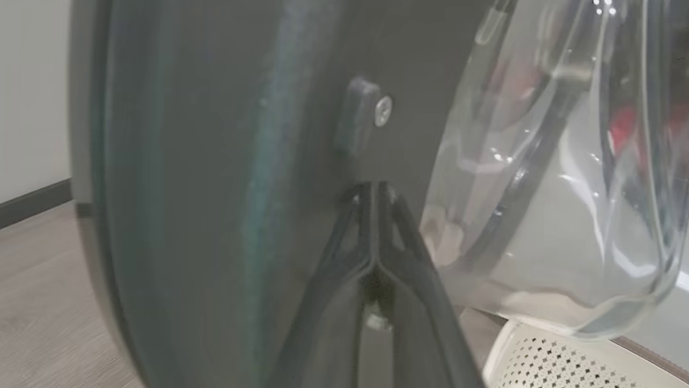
The distance from the camera to the spot at <525, 374> minus the distance to the spot at <674, 384> comes out to 12.0 centimeters.
Comparing how far the spot at <89, 323> and the spot at <661, 369> are from the camera, the nearer is the spot at <661, 369>.
The estimated distance from the spot at <48, 380> to the spot at <674, 384> is 78.4 centimeters.
